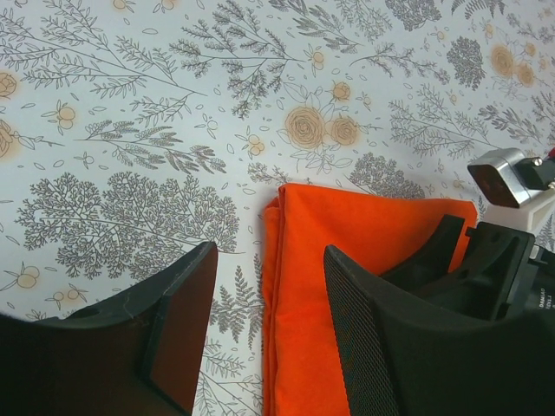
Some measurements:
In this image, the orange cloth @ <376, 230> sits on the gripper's right.
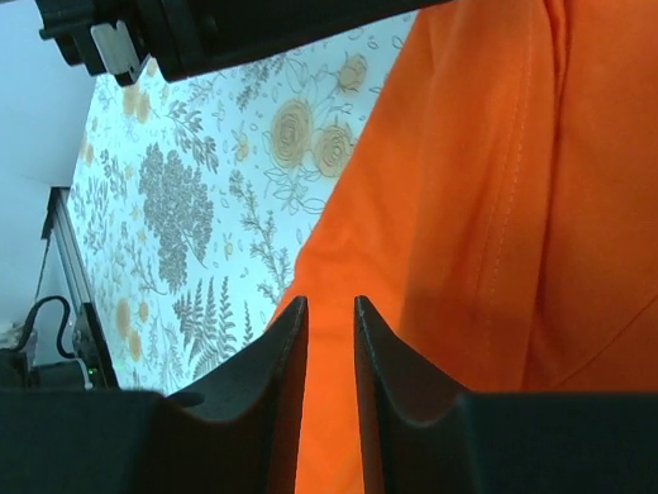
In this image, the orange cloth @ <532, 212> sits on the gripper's right.
